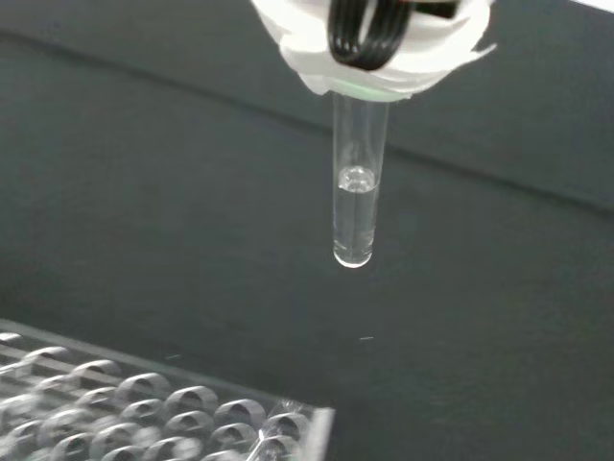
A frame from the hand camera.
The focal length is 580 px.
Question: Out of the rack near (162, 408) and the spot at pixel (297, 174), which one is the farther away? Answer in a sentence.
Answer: The spot at pixel (297, 174) is further away.

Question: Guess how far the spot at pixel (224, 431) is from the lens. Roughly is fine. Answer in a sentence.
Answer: The spot at pixel (224, 431) sits about 345 millimetres away.

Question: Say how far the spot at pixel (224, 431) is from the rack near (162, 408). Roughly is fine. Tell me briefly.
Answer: ~39 millimetres

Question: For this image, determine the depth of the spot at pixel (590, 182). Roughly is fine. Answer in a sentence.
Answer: The camera is 550 millimetres from the spot at pixel (590, 182).

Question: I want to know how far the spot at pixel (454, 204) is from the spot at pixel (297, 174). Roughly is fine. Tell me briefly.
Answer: About 136 millimetres, straight-line.

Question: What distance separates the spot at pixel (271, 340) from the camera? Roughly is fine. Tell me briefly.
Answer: Close to 391 millimetres.

